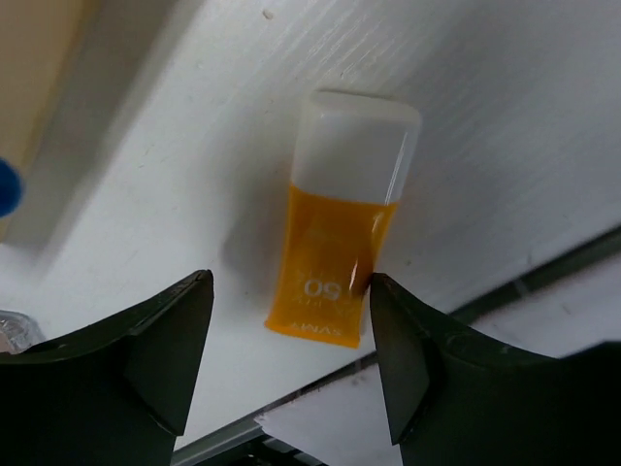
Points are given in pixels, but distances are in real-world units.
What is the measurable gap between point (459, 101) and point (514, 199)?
0.04 metres

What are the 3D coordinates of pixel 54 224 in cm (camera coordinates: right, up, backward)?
(-10.4, 0.5, -15.8)

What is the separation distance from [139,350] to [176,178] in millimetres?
70

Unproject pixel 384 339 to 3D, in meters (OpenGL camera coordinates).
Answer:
(0.026, -0.032, -0.119)

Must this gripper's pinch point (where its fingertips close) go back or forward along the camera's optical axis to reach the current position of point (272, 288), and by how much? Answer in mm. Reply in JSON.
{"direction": "forward", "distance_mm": 20}

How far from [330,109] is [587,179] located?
88mm

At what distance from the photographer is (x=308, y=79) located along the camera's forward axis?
111mm

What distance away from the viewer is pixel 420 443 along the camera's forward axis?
8.4 centimetres

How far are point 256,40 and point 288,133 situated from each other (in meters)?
0.03

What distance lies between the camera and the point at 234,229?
0.491 feet

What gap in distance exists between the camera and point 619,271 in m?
0.14

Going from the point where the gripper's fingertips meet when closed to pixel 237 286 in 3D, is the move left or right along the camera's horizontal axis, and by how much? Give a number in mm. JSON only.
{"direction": "left", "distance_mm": 24}

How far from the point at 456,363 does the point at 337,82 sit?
8.3 cm

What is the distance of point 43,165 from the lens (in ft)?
0.46

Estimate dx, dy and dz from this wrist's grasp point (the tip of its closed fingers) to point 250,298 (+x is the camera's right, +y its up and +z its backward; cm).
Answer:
(-1.9, -1.2, -2.6)

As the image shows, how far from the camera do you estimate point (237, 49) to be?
10.8 centimetres

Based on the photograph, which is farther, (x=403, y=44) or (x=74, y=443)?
(x=403, y=44)

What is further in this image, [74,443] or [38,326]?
[38,326]

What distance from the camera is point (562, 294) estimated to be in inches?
5.93

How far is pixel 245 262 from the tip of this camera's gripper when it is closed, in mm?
23

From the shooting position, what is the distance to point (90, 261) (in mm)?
170

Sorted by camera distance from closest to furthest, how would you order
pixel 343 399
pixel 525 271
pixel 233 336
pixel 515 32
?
1. pixel 515 32
2. pixel 525 271
3. pixel 233 336
4. pixel 343 399

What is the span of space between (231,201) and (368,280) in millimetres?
58

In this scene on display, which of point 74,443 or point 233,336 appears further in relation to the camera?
point 233,336

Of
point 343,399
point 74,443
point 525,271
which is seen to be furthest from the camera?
point 343,399

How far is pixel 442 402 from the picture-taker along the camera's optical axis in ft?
0.23

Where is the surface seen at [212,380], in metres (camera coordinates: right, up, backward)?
(-0.054, -0.085, -0.226)
